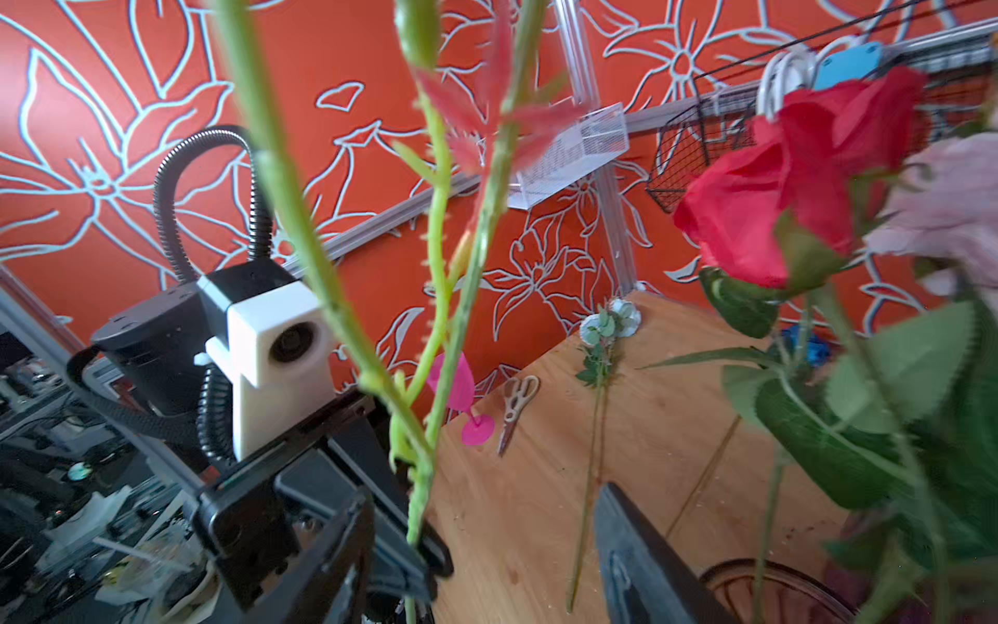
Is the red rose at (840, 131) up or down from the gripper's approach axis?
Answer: up
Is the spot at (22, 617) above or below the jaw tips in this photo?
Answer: below
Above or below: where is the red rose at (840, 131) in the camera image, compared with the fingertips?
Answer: above
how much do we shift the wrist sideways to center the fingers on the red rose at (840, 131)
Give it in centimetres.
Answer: right: 12.2cm
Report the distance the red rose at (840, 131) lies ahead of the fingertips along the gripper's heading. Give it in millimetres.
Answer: 73mm
